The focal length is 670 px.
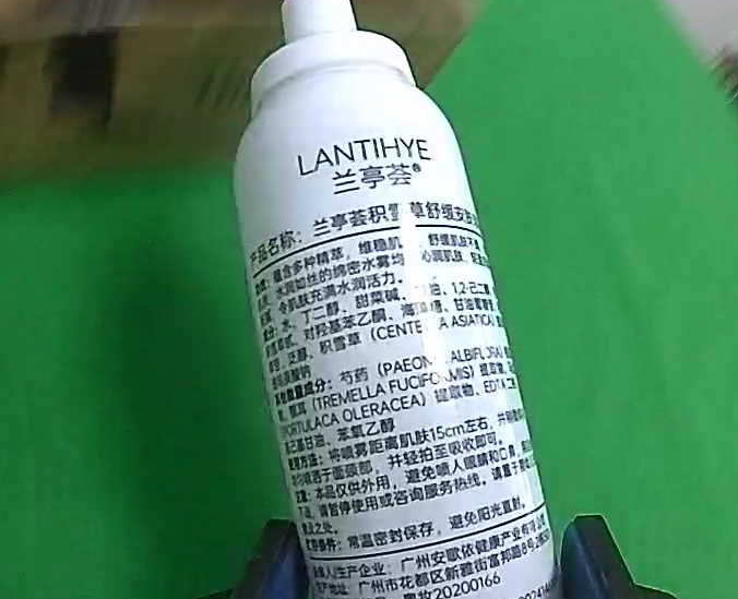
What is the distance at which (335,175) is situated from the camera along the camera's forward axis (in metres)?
0.107

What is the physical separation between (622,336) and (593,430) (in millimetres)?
51

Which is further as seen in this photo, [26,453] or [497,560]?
[26,453]

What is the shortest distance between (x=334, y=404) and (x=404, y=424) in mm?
11

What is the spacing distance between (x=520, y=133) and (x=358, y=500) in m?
0.230

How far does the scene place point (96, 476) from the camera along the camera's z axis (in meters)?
0.154

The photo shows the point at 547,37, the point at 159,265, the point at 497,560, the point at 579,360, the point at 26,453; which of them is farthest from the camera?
the point at 547,37

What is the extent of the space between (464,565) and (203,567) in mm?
88

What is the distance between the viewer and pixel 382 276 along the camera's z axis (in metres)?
0.102

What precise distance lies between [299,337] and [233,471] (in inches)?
3.22

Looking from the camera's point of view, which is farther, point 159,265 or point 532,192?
point 532,192

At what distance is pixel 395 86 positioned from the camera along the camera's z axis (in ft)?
0.377

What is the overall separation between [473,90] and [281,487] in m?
0.196

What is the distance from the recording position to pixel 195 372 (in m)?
0.180

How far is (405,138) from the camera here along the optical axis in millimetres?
111

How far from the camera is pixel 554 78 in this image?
331mm

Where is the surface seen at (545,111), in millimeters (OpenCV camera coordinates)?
(84, -92, 309)

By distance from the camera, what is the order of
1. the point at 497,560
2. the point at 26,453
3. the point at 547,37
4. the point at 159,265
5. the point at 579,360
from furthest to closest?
1. the point at 547,37
2. the point at 579,360
3. the point at 159,265
4. the point at 26,453
5. the point at 497,560

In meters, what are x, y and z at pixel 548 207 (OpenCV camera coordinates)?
(0.076, -0.040, 0.277)

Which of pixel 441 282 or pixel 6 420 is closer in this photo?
pixel 441 282

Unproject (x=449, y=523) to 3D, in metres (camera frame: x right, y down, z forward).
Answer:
(0.012, 0.033, 0.095)

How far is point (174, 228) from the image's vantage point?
0.196 metres

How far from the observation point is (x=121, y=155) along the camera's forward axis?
0.620 feet
